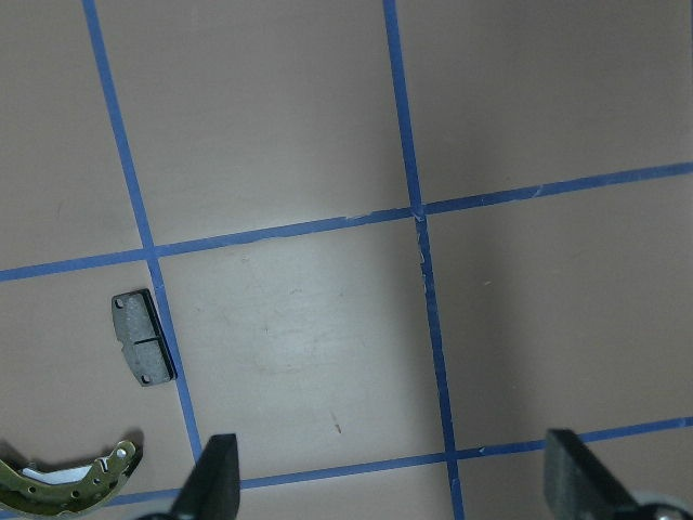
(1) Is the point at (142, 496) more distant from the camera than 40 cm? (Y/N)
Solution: Y
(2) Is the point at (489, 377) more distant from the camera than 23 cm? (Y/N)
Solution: Y
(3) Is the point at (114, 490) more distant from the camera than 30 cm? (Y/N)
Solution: Y
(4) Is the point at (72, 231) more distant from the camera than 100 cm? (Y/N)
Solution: N
